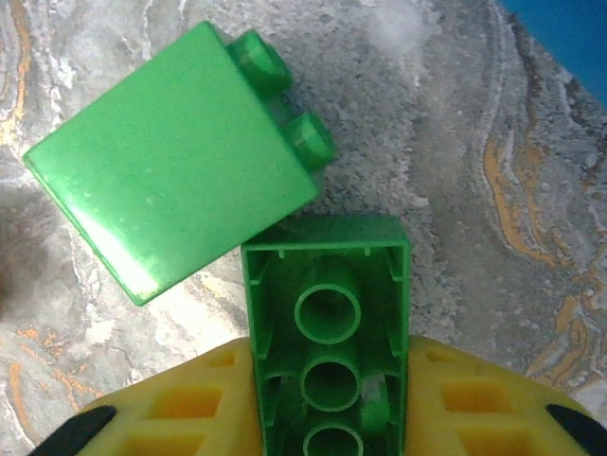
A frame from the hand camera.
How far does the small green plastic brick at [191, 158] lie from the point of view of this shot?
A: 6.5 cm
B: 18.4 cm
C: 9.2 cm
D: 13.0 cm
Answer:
A
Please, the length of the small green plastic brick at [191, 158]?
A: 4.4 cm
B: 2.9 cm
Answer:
A
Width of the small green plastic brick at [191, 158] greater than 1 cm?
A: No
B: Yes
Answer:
B
